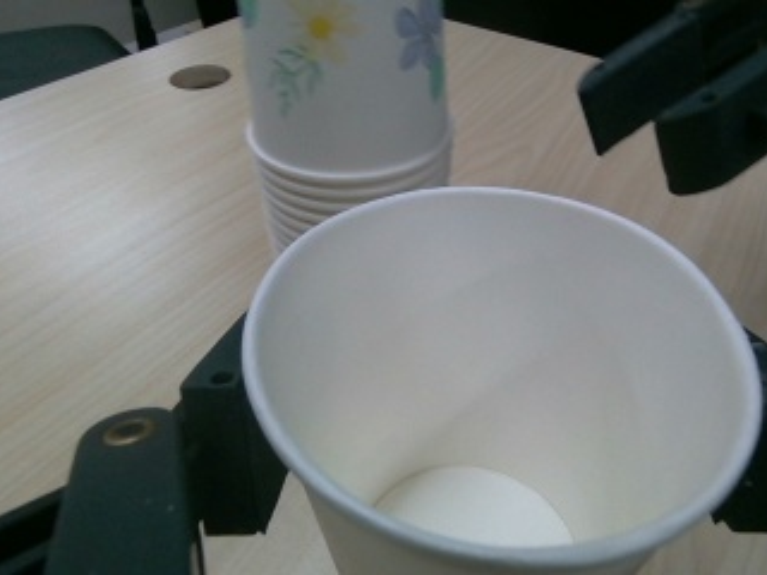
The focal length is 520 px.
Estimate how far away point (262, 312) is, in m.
0.071
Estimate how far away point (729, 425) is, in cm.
6.3
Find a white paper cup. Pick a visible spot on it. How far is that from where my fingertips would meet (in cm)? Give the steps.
Where the fingertips would meet: pixel (468, 322), depth ≈ 11.4 cm
White paper cup: pixel (504, 379), depth ≈ 10.5 cm
Forward = object depth - fingertip depth = 10.5 - 11.4 = -0.9 cm
Right of the fingertips ≈ 0.7 cm
Down from the fingertips ≈ 1.1 cm
Straight-line distance = √(forward² + right² + down²) = √((-0.9)² + 0.7² + 1.1²) = 1.6 cm
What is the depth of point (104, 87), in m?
0.415
